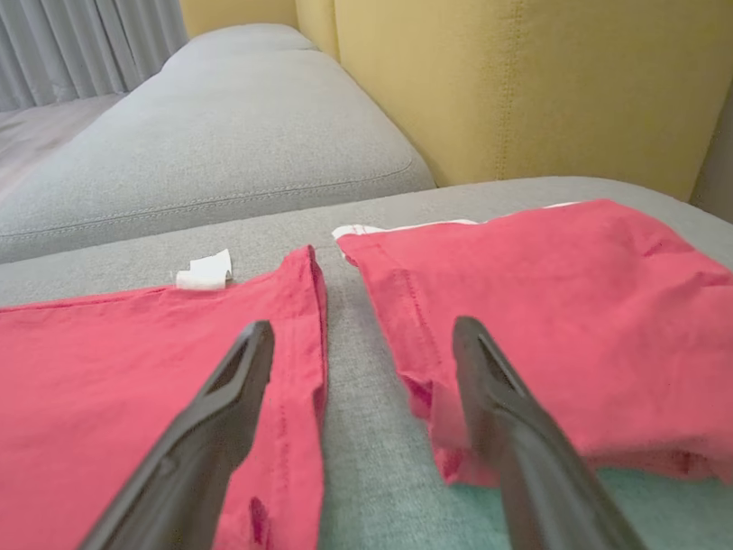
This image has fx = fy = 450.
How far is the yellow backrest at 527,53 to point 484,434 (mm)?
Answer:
469 millimetres
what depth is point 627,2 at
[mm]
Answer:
429 millimetres
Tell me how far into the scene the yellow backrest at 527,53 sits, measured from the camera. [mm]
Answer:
455 millimetres
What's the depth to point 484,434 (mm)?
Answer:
83 millimetres
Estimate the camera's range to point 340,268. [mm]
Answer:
264 millimetres
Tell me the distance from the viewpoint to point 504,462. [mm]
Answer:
76 millimetres
